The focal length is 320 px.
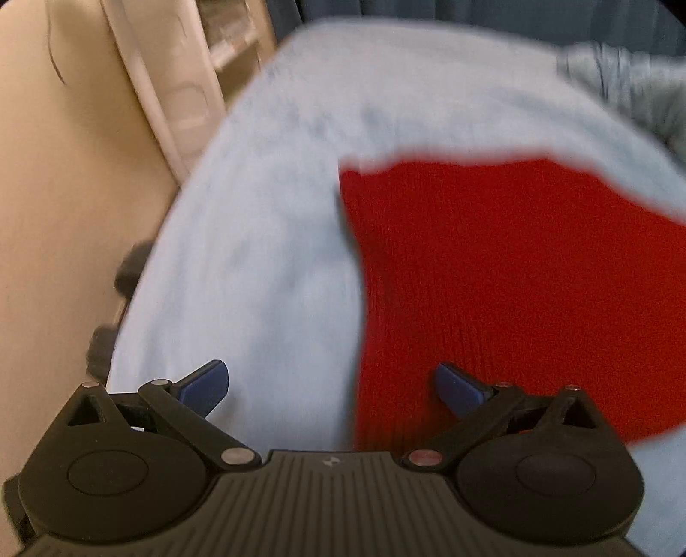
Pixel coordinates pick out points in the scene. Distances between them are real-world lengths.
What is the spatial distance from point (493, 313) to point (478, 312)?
1.1 centimetres

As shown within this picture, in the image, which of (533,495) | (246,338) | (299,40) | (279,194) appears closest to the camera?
(533,495)

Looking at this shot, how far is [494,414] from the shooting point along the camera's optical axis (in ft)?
0.25

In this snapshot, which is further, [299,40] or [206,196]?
[299,40]

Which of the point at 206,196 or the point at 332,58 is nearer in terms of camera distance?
the point at 206,196

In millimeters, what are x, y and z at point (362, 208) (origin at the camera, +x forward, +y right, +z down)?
(239, 22, -60)

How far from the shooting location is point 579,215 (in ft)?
0.74

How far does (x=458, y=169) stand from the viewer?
254mm

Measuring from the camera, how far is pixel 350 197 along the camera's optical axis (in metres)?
0.25

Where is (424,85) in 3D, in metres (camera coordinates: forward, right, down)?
(0.453, 0.155, -0.346)

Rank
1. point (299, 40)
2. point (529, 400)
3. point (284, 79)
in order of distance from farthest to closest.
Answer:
point (299, 40)
point (284, 79)
point (529, 400)

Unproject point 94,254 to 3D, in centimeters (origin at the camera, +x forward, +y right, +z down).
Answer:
(58.9, -55.6, -7.6)

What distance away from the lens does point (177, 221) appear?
302mm

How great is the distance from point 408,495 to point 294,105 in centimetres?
47.8

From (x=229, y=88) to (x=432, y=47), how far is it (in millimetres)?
578

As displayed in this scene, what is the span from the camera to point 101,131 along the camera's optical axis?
55.1cm

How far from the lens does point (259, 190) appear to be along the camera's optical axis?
0.30 metres

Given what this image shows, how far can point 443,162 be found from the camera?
0.853 feet

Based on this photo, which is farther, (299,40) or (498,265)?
(299,40)

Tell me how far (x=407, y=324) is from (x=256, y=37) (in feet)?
3.70

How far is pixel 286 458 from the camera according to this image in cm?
6.0

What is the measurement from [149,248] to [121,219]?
0.494ft

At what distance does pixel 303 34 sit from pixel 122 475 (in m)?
1.05
